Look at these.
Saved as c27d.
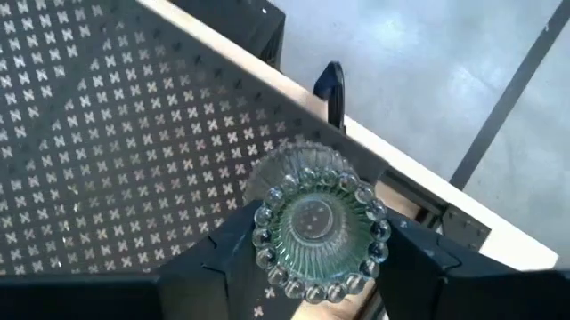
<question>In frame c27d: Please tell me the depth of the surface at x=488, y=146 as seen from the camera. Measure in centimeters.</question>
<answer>115.4cm.</answer>
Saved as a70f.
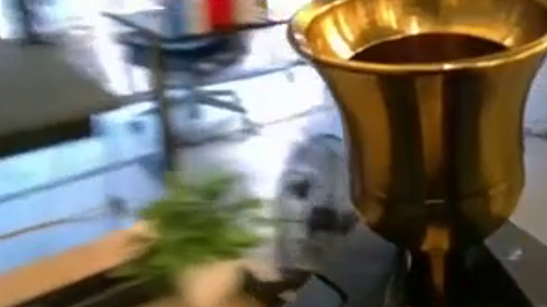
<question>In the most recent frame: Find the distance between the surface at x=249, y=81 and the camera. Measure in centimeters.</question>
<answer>409.7cm.</answer>
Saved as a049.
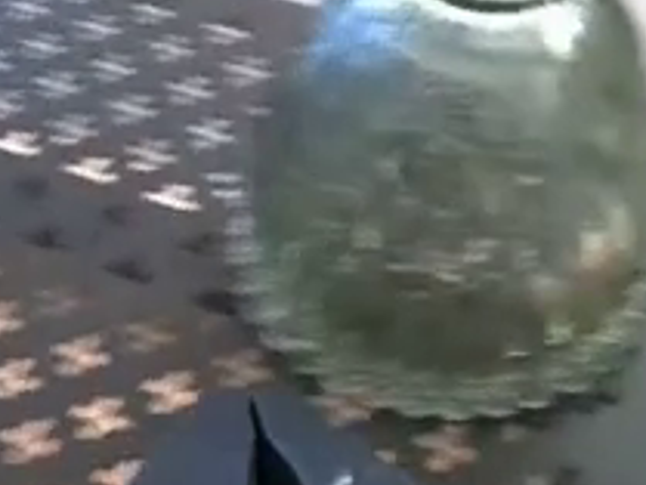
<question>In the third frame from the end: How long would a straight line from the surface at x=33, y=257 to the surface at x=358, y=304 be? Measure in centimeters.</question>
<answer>32.0cm.</answer>
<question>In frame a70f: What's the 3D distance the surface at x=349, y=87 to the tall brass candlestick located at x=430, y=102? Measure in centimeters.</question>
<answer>1.0cm.</answer>
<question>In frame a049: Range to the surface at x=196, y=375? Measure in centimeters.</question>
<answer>15.4cm.</answer>
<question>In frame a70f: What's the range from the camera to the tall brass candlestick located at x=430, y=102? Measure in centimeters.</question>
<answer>6.7cm.</answer>
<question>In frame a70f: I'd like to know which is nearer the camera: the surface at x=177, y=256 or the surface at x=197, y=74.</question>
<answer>The surface at x=177, y=256.</answer>
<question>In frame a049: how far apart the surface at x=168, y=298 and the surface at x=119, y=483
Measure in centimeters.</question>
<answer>3.2cm.</answer>
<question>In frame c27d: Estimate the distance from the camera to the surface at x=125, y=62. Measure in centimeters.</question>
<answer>19.4cm.</answer>
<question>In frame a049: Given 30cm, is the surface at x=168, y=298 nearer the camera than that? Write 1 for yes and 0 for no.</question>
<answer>1</answer>
